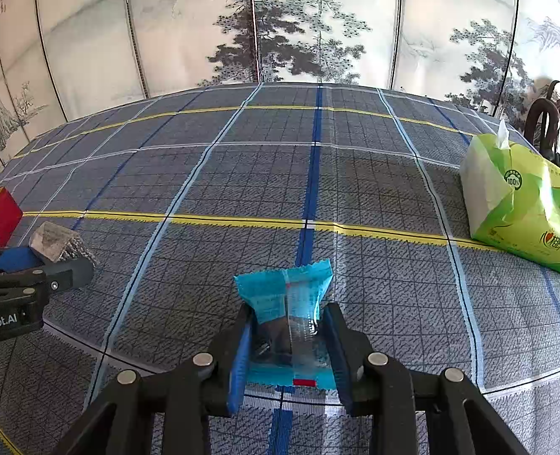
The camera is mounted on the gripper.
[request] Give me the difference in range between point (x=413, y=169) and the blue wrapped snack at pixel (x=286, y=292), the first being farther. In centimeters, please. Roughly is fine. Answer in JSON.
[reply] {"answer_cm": 11}
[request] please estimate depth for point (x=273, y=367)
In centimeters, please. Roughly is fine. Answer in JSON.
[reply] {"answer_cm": 10}
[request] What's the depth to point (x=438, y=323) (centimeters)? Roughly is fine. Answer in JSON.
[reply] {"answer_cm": 11}
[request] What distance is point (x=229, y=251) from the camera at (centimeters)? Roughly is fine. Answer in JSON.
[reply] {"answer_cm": 16}
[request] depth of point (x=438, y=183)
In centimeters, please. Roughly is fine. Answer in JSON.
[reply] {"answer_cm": 20}
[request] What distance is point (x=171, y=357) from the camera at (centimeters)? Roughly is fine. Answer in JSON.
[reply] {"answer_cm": 11}
